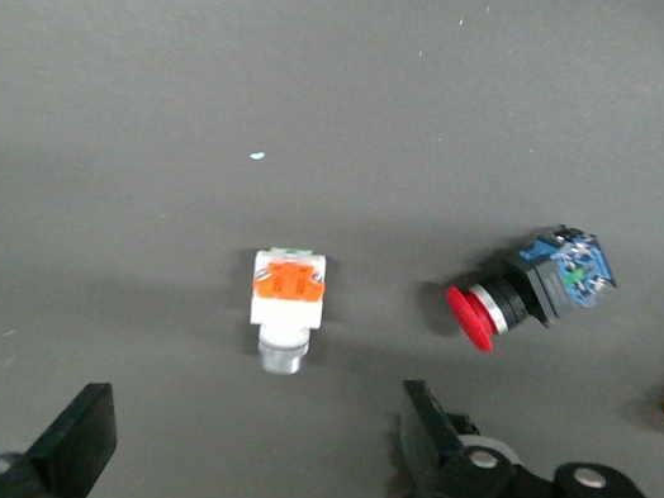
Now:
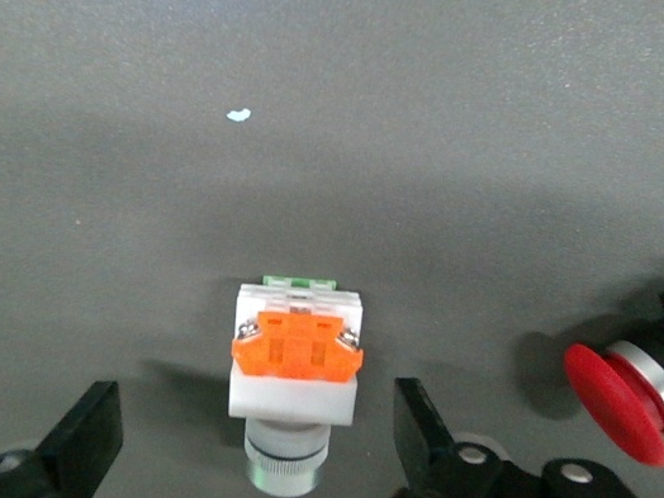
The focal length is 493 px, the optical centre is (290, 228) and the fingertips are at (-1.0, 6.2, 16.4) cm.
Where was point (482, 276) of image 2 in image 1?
[396, 247]
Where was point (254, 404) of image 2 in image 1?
[265, 315]
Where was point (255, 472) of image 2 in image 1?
[265, 359]
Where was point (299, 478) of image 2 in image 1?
[290, 361]
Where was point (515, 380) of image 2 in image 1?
[415, 309]
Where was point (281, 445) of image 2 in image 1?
[280, 340]
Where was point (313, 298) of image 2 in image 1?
[298, 258]
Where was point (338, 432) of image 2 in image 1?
[313, 333]
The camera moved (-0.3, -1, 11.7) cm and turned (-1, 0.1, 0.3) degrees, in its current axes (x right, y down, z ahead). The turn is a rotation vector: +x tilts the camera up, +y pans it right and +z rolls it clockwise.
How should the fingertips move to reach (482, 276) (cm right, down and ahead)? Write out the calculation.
Same point in image 1: (396, 247)
Lens distortion: small
Corrected for the turn = (396, 247) rotated by (1, -0.1, -0.3) degrees = (395, 238)
Shift in x = 395 - 482 = -87 px
Pixels from centre = 395 - 290 = 105 px
Depth = (focal length × move right - pixels from centre × move ahead) / shift = (493 × (-0.3) - 105 × 11.7) / (-87) = (-147.9 - 1228.5) / (-87) = -1376.4 / (-87) = 15.8 cm
Right of the camera = (x - centre x) × depth / focal length = (482 - 290) × 15.8 / 493 = 6.2 cm
Down from the camera = (y - centre y) × depth / focal length = (276 - 228) × 15.8 / 493 = 1.5 cm
Offset = (right, down, depth) - fingertips = (6.2, 1.5, 15.8) - (-1.0, 6.2, 16.4) = (7.2, -4.7, -0.6) cm
Would the fingertips close on that exact spot? no
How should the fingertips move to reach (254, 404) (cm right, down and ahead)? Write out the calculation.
Same point in image 1: (265, 315)
Lens distortion: small
Corrected for the turn = (265, 315) rotated by (1, -0.1, -0.3) degrees = (265, 306)
Shift in y = 306 - 404 = -98 px
Pixels from centre = 306 - 228 = 78 px
Depth = (focal length × move down - pixels from centre × move ahead) / shift = (493 × (-1) - 78 × 11.7) / (-98) = (-493 - 912.6) / (-98) = -1405.6 / (-98) = 14.3 cm
Right of the camera = (x - centre x) × depth / focal length = (254 - 290) × 14.3 / 493 = -1.0 cm
Down from the camera = (y - centre y) × depth / focal length = (404 - 228) × 14.3 / 493 = 5.1 cm
Offset = (right, down, depth) - fingertips = (-1.0, 5.1, 14.3) - (-1.0, 6.2, 16.4) = (0.0, -1.1, -2.1) cm
Would the fingertips close on that exact spot? maybe
